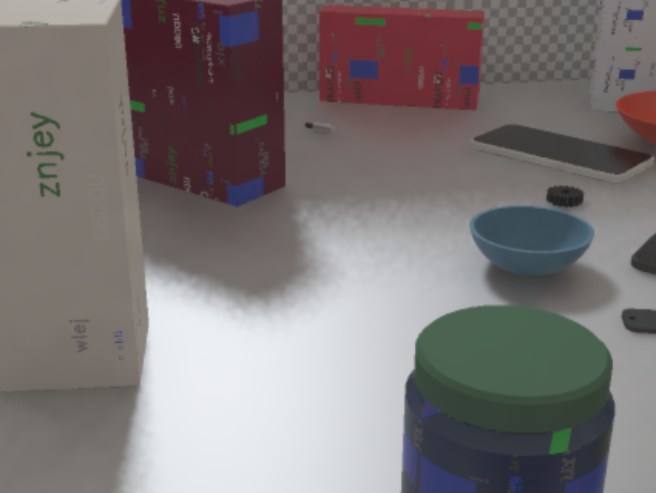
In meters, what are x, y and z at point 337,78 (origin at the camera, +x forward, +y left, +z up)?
(1.074, -0.010, 0.181)

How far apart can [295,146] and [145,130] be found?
16.3 centimetres

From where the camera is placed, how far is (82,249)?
515 millimetres

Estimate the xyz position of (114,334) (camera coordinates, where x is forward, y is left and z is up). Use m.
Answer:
(0.536, 0.116, -0.048)

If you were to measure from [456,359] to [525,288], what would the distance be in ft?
1.084

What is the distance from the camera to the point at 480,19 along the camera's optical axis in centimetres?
101.8

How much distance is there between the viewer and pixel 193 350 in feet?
1.930

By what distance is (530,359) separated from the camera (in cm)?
34.7

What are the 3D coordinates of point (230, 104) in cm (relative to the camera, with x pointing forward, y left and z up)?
(76.7, 7.5, 10.9)

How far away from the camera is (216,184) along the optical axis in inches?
31.72

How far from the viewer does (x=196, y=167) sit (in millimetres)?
814

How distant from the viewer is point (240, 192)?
2.617ft

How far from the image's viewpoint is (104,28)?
0.471m

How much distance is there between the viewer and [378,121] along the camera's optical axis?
1020 millimetres
